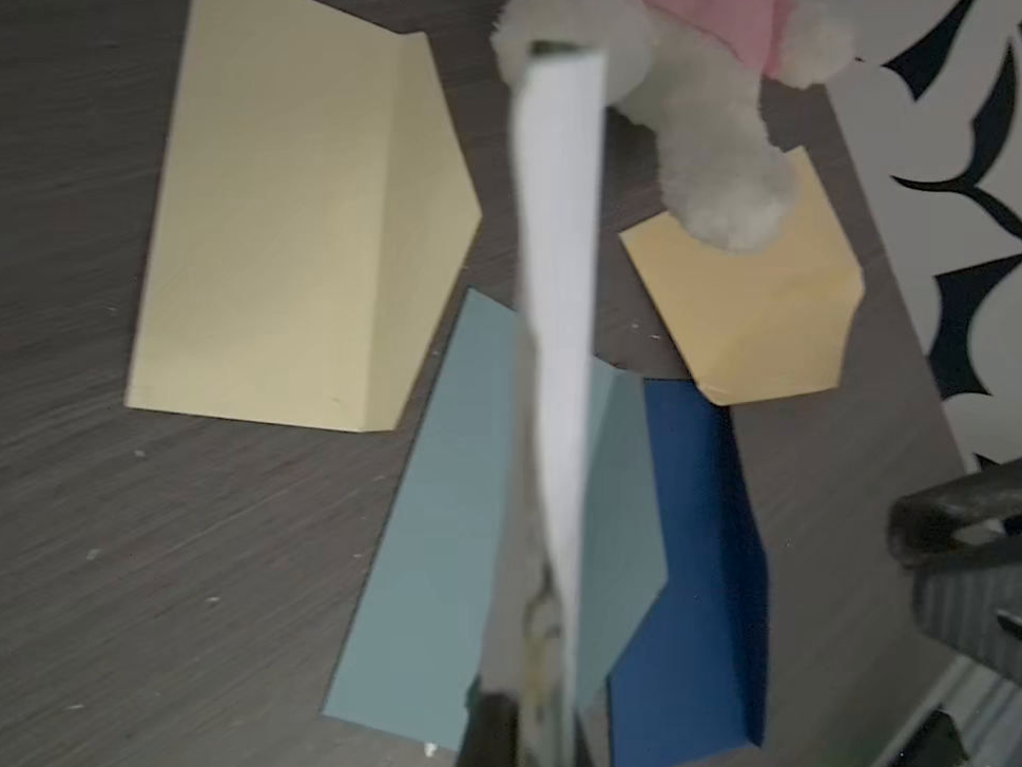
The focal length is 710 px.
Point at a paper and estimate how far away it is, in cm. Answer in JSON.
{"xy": [319, 204], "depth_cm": 37.4}
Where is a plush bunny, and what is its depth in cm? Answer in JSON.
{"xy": [692, 14], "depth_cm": 42.3}
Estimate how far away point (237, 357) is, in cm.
34.2
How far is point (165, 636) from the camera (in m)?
0.310
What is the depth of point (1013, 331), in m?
0.624
